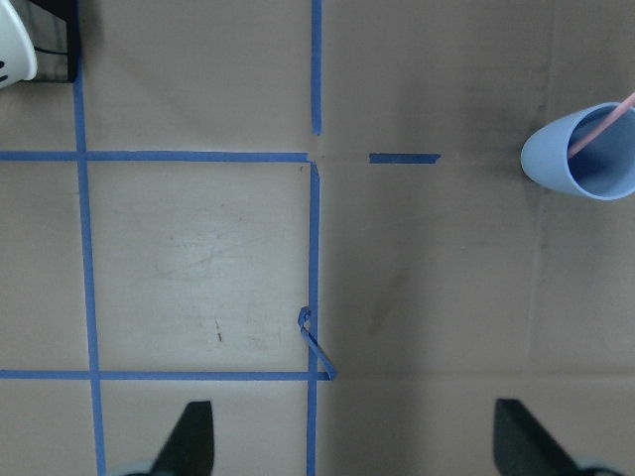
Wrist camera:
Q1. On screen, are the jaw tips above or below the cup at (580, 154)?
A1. below

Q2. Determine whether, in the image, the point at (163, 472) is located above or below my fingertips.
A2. below

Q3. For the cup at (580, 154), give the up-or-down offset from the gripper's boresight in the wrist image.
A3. 4.4 inches up

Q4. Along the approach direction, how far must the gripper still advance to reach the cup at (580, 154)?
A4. 12.2 inches

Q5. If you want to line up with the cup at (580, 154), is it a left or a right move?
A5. right

